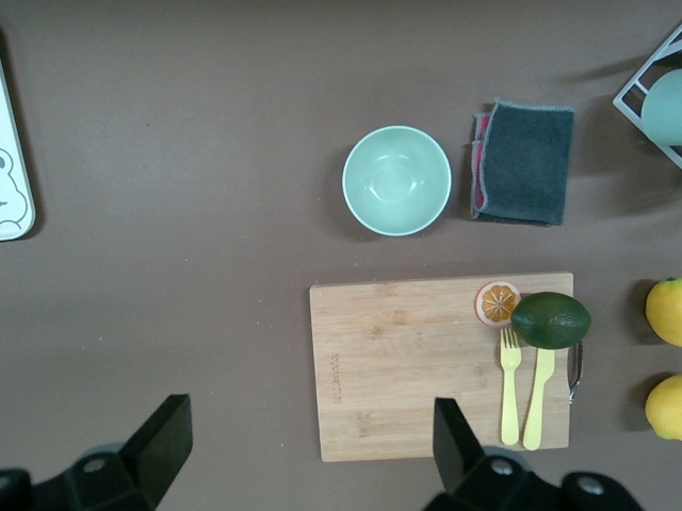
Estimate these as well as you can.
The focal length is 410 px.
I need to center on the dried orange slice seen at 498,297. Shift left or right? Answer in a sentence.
To bring the tool in line with the dried orange slice seen at 498,297, nudge it right.

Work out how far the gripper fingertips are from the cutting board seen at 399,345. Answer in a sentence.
The separation between the fingertips and the cutting board seen at 399,345 measures 368 mm.

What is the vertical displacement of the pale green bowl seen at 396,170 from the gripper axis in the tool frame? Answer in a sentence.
To line the gripper up with the pale green bowl seen at 396,170 in its own frame, it must move 124 mm up.

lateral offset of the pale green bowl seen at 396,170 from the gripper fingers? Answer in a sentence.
Compared with the fingertips, the pale green bowl seen at 396,170 sits off to the side by 77 mm right.

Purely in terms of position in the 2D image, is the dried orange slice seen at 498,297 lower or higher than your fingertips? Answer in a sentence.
In the 2D image, the dried orange slice seen at 498,297 appears higher than the fingertips.

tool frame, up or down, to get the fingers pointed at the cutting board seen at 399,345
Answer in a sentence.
In the gripper's frame, pointing straight at the cutting board seen at 399,345 requires the gripper to move down.

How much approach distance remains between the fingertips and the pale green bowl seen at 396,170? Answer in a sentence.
Projected onto the approach axis, the distance from the fingertips to the pale green bowl seen at 396,170 comes to 343 mm.

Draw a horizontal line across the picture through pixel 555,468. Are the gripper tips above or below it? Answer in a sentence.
The gripper tips appear above pixel 555,468 in the picture.

